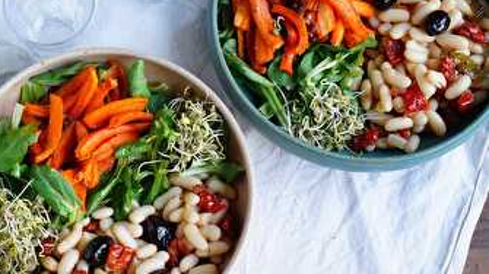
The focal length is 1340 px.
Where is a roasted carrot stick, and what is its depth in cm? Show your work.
Location: (102, 137)
Endpoints: (76, 150), (148, 123)
Span in pixels = sqrt((148 - 76)^2 + (150 - 123)^2) = 77 px
True span ≈ 5.1 cm
Depth = focal length * true span / span in pixels = 1340 * 5.1 / 77 = 88.8 cm
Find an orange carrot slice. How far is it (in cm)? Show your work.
Location: (114, 110)
Endpoints: (83, 121), (146, 99)
Span in pixels = sqrt((146 - 83)^2 + (121 - 99)^2) = 67 px
True span ≈ 4.5 cm
Depth = focal length * true span / span in pixels = 1340 * 4.5 / 67 = 90.0 cm
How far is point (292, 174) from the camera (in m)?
0.95
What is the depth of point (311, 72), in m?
0.93
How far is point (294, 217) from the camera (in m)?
0.94
